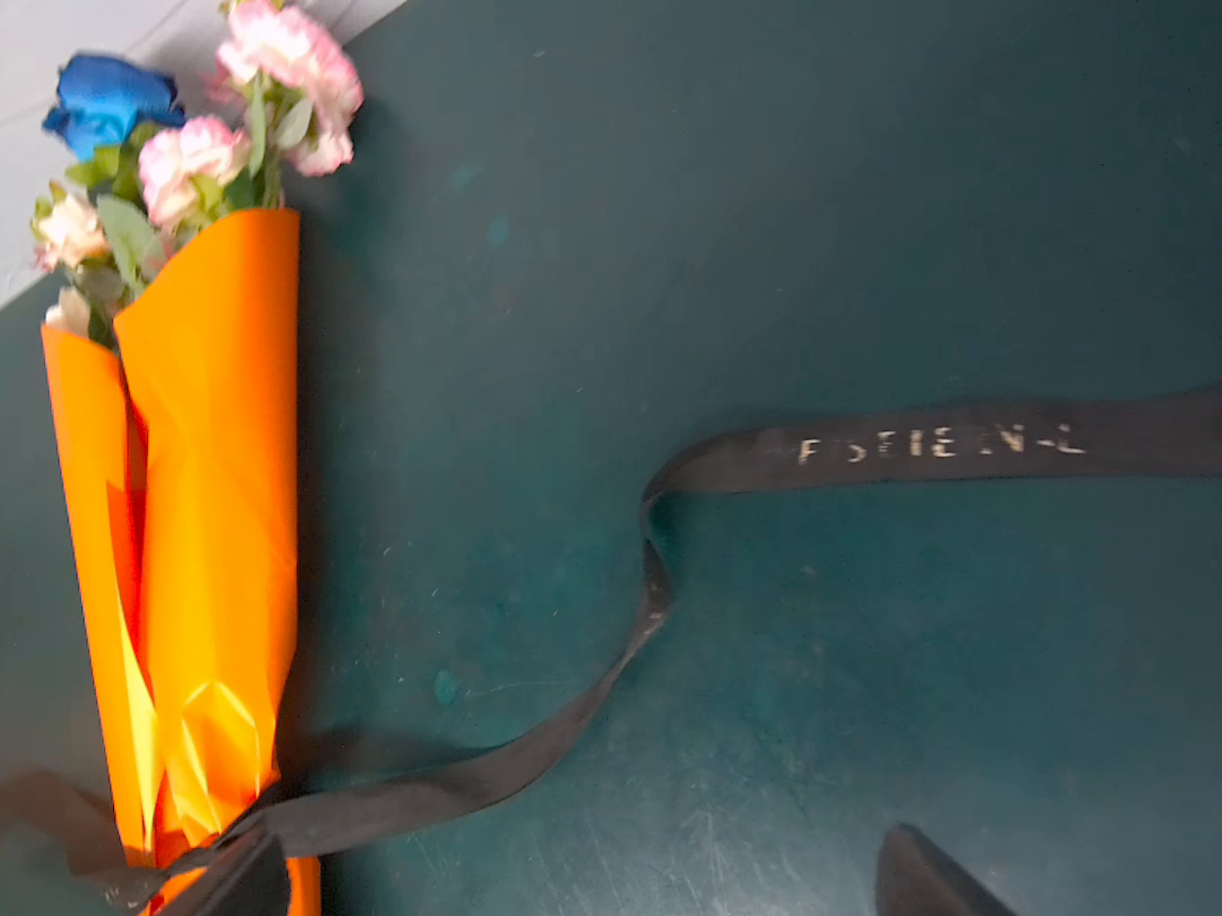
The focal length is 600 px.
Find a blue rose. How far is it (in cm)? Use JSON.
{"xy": [112, 95], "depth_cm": 33.7}
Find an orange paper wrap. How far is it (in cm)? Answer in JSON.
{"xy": [177, 464], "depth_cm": 29.0}
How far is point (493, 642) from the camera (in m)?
0.284
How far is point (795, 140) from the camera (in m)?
0.266
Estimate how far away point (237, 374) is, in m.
0.299
